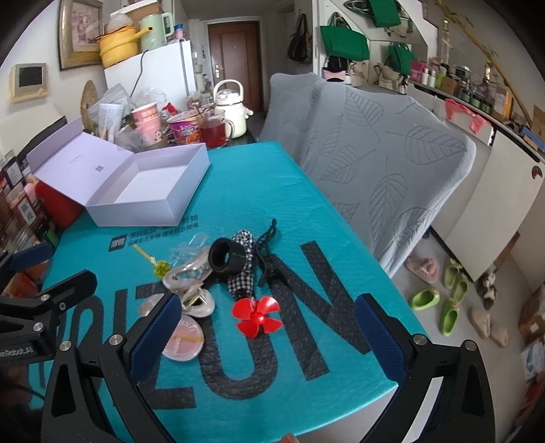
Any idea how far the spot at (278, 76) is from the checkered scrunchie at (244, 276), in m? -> Roughly 1.007 m.
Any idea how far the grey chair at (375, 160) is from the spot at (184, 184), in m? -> Roughly 0.400 m.
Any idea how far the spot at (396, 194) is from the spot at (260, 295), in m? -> Roughly 0.325 m.
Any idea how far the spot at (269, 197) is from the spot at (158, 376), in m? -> Roughly 0.331 m.
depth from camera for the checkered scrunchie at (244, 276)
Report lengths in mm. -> About 244 mm from the camera.
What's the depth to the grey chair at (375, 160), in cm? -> The camera is 40.2 cm from the grey chair at (375, 160).
